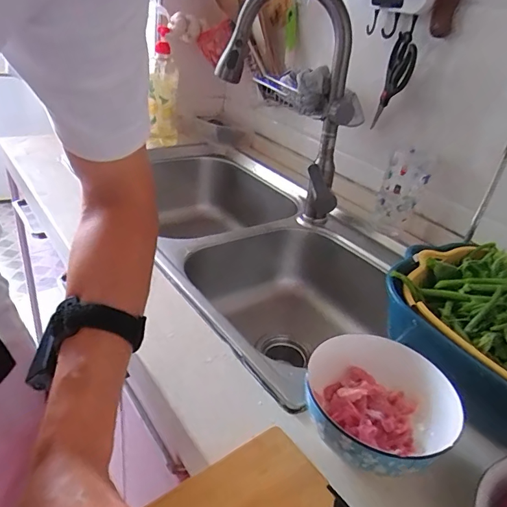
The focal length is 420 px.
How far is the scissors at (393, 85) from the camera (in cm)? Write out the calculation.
Edge pixels: (399, 32), (373, 127)
Real size parallel to the image plane ≈ 17.9 cm
Size in the image = √((399 - 373)² + (127 - 32)²) = 98 px
Distance = focal length · real size / size in the image = 420 · 17.9 / 98 = 76.7 cm
